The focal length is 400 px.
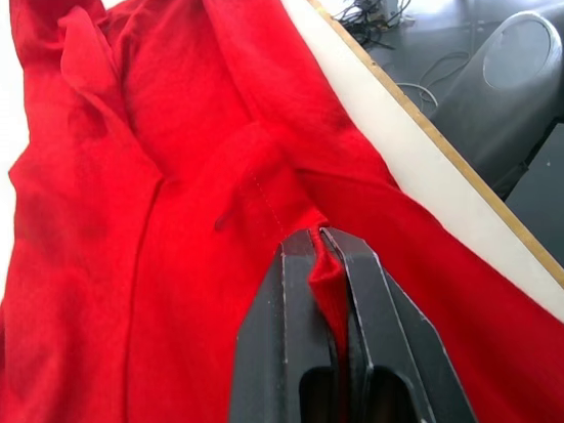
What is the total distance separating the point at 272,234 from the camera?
13.6cm

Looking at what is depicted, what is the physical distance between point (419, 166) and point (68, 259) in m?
0.157

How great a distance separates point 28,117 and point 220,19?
0.439 feet

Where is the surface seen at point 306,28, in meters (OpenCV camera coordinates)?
(0.015, -0.114, 0.249)

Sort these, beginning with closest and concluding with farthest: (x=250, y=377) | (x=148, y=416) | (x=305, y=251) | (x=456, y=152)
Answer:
1. (x=250, y=377)
2. (x=305, y=251)
3. (x=148, y=416)
4. (x=456, y=152)

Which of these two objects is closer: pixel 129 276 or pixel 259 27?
pixel 129 276

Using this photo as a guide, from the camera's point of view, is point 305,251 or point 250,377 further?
point 305,251

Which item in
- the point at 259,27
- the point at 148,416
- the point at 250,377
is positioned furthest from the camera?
the point at 259,27

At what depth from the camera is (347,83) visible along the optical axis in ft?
0.727

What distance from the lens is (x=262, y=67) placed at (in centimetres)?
21.6

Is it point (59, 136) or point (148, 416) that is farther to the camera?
point (59, 136)

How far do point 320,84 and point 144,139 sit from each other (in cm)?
9.9

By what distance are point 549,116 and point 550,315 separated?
271mm

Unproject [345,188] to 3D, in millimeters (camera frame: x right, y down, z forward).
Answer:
(22, -8, 141)

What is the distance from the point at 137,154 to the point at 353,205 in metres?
0.131

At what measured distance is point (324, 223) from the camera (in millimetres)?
121

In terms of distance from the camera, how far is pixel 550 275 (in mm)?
134

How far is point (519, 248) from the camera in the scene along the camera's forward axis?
14.2 centimetres

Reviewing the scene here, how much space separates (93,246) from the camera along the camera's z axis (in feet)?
0.601

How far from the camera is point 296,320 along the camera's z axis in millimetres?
62

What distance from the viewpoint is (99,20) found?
0.315 m

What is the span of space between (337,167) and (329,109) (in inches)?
1.61

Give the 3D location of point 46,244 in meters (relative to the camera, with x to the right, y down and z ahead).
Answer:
(-0.110, 0.015, 0.185)
